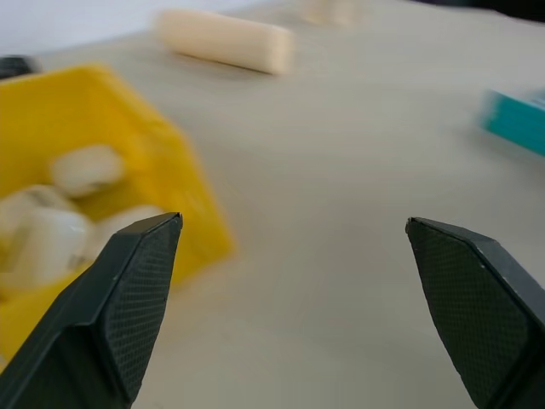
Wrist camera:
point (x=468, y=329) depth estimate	3 inches.
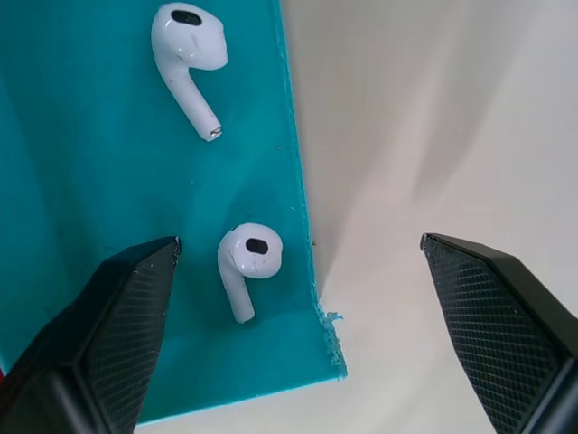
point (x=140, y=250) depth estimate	3 inches.
